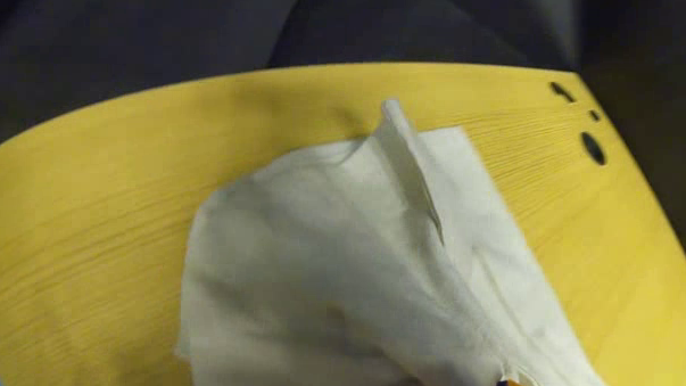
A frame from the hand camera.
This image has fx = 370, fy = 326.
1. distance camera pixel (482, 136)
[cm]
30.6 cm
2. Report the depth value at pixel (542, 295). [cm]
23.3 cm
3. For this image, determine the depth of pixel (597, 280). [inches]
10.7 in
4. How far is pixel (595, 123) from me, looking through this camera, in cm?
44.0 cm
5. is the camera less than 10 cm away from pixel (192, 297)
no
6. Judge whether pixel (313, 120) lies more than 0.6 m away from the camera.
no
